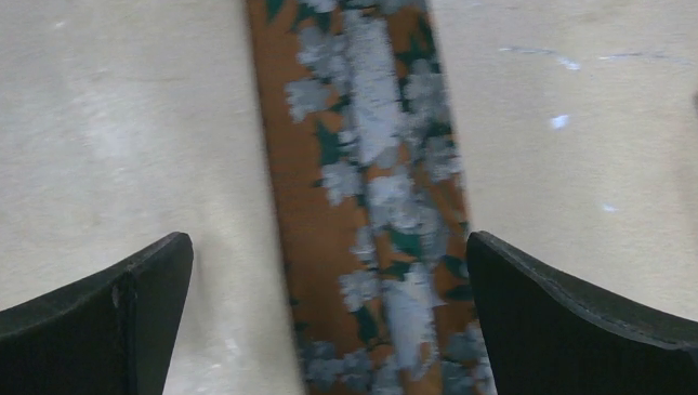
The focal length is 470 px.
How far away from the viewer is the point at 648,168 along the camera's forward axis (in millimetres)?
180

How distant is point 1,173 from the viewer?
15.2 cm

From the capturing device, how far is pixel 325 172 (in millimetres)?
154

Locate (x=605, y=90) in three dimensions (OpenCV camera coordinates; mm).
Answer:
(96, -40, 177)

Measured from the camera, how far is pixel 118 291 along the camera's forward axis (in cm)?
9.7

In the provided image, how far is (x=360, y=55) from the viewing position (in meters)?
0.16

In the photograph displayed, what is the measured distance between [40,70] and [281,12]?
8.3 centimetres

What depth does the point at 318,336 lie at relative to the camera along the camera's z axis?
15.7cm

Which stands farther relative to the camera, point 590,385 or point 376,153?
point 376,153

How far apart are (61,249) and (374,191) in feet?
0.36

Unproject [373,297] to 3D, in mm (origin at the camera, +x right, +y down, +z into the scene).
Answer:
(8, 33, 158)

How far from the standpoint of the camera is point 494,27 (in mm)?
171

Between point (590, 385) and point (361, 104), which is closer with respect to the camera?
point (590, 385)

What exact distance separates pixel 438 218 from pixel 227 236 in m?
0.07

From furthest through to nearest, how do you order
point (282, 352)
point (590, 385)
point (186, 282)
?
point (282, 352) > point (186, 282) > point (590, 385)

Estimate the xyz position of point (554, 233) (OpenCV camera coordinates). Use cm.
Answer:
(7.6, 1.3, 17.6)

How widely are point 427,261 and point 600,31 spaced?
0.352 ft

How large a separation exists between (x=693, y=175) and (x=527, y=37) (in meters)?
0.08

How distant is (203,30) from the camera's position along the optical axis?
0.16m

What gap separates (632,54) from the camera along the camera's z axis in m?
0.18

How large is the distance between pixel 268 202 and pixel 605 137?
127 millimetres

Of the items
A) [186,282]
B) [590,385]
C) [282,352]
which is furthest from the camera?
[282,352]

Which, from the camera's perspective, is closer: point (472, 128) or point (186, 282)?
point (186, 282)
